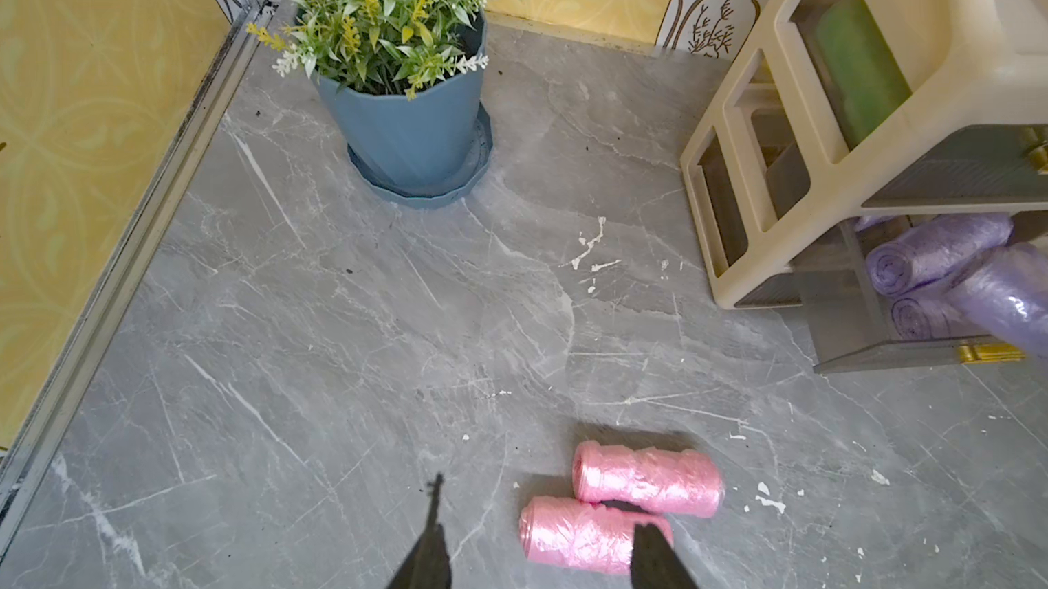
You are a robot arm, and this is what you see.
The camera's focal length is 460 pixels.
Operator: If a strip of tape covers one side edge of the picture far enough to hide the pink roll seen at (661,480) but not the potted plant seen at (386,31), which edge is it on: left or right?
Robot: right
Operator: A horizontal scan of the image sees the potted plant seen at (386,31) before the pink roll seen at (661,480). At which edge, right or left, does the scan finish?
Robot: right
